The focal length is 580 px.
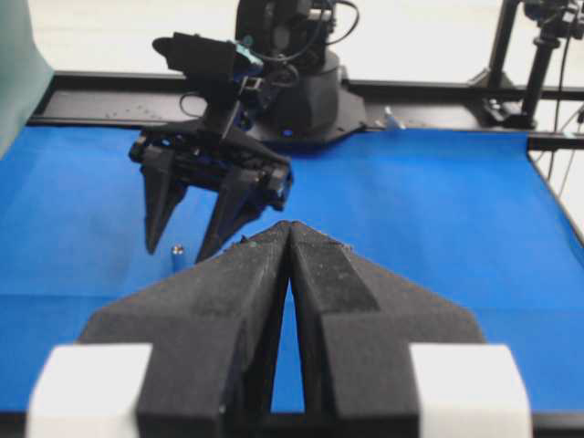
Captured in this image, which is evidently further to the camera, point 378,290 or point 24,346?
point 24,346

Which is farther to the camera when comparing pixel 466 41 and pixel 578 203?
pixel 466 41

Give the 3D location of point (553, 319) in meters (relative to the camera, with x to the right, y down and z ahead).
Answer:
(0.236, 0.091, 0.501)

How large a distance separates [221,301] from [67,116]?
0.769 meters

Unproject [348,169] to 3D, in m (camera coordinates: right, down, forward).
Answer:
(0.079, -0.055, 0.687)

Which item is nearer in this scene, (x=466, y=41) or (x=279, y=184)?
(x=279, y=184)

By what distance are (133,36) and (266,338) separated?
270.2 centimetres

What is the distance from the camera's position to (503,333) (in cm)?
48.6

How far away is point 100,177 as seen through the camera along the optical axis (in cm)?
65.6

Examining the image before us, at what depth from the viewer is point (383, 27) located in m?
2.844

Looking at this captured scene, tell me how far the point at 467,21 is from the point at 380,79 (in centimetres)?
228.2

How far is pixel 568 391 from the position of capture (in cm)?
43.9

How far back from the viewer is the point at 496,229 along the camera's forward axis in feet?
1.972

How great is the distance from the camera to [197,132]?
0.458 metres

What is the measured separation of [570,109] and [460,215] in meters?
0.380

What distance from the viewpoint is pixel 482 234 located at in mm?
594

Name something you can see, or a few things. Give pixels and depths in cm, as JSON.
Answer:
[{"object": "black frame rail", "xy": [438, 91], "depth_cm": 86.7}]

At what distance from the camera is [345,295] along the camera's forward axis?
71 millimetres
